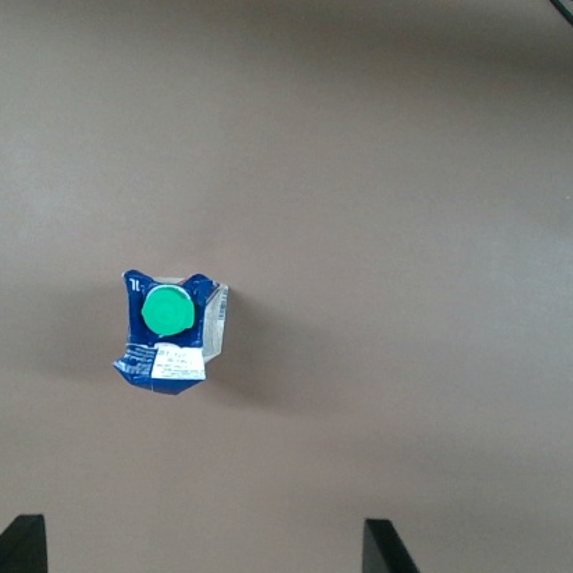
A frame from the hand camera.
finger-to-milk at x=168, y=335 gap (cm): 19.8
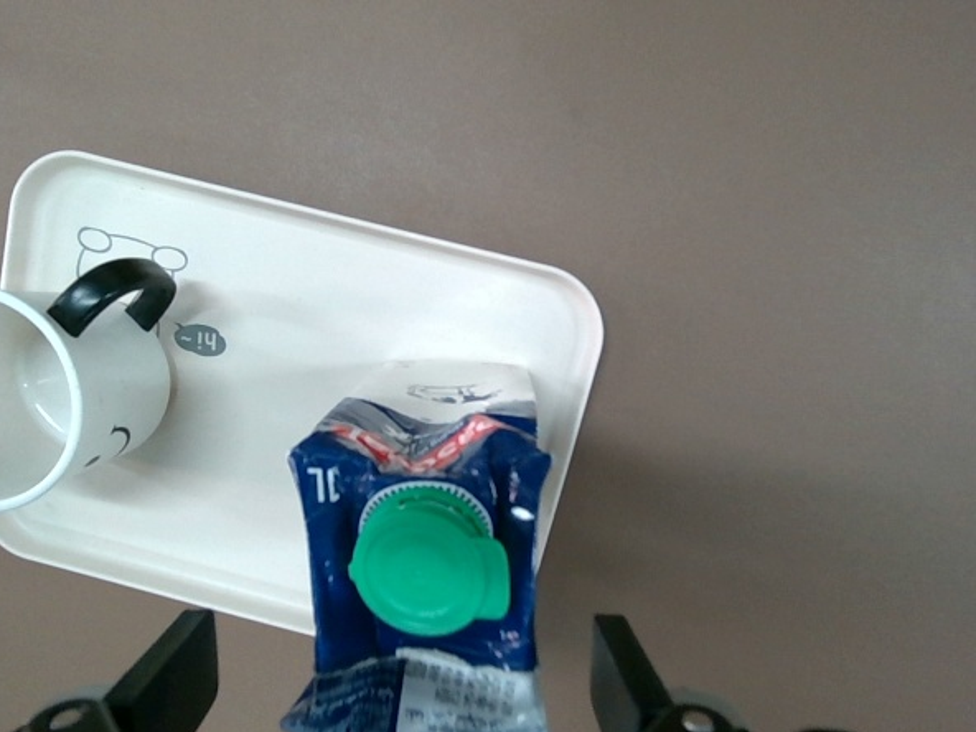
finger-to-milk at x=417, y=497 gap (cm): 4.5
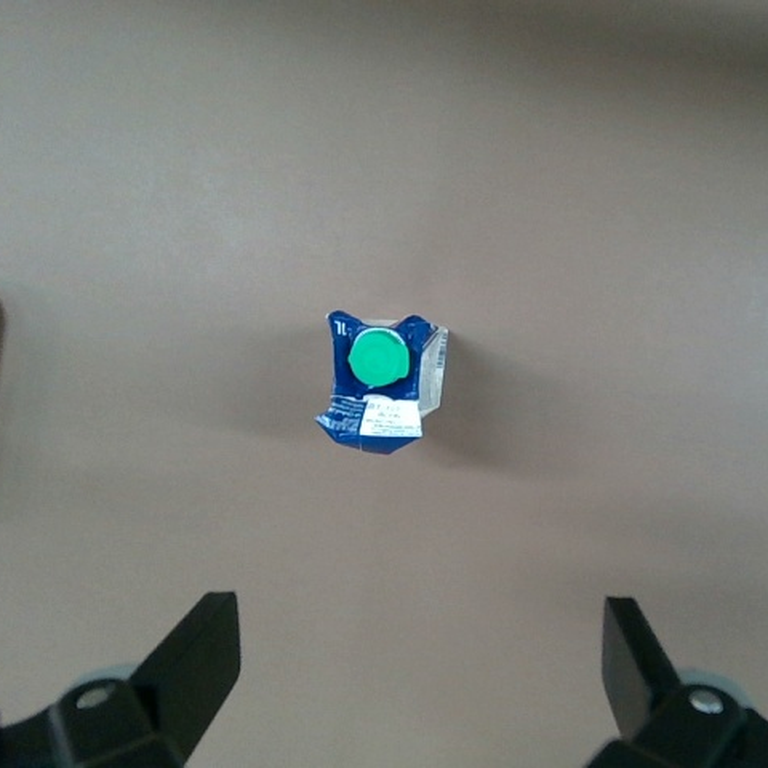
finger-to-milk at x=380, y=384 gap (cm): 19.7
